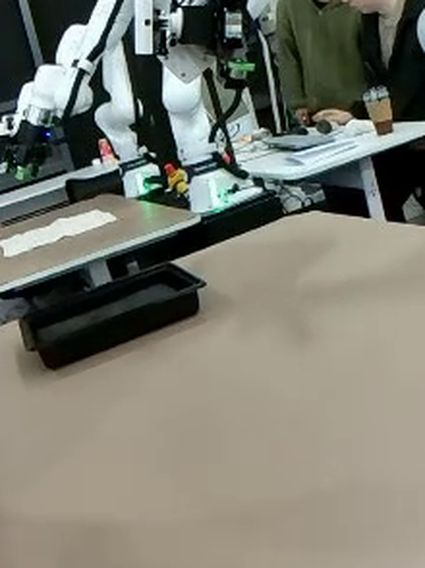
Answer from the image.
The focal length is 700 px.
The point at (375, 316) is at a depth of 22.3 inches.
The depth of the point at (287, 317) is 24.4 inches.
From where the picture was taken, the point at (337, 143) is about 89.7 inches away.
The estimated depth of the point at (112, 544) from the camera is 14.6 inches.
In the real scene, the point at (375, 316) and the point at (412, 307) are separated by 1.2 inches, point to point.
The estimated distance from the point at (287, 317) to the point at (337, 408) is 7.2 inches.
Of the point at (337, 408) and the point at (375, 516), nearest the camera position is the point at (375, 516).
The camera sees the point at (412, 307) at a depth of 21.7 inches.
